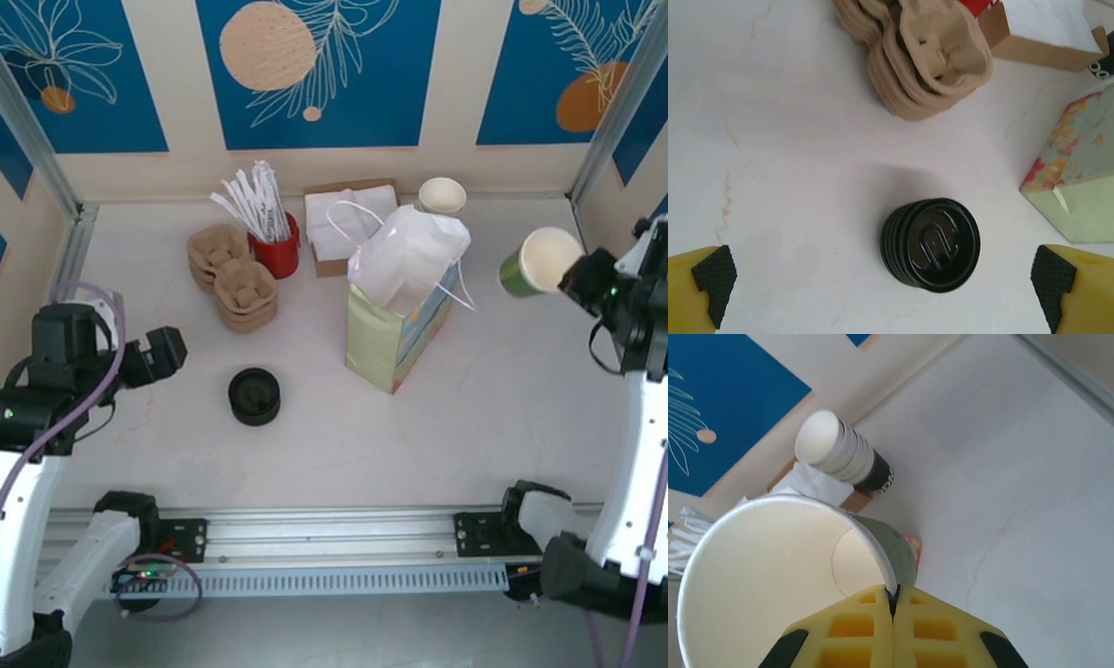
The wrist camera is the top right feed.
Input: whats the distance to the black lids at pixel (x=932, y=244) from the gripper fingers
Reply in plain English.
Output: The distance from the fingertips to the black lids at pixel (x=932, y=244) is 0.242m.
